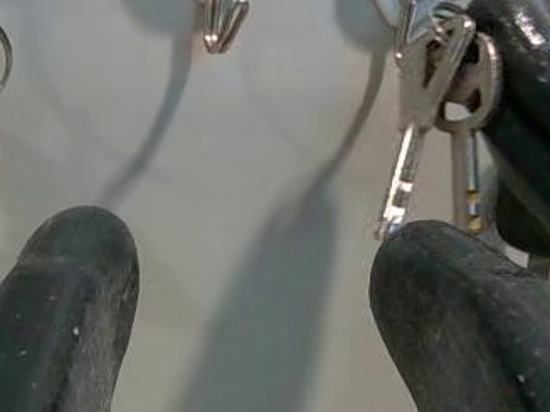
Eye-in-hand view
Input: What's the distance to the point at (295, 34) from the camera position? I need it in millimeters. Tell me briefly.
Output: Looking through the camera, the point at (295, 34) is about 197 mm away.
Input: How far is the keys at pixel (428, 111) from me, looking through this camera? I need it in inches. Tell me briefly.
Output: The estimated depth of the keys at pixel (428, 111) from the camera is 7.3 in.
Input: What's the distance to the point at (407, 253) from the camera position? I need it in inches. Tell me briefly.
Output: The z-distance from the camera to the point at (407, 253) is 3.8 in.
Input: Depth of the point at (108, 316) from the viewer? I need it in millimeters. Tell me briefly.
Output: The distance from the camera to the point at (108, 316) is 82 mm.
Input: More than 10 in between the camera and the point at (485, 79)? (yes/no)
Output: No
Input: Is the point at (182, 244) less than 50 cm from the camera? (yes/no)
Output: Yes
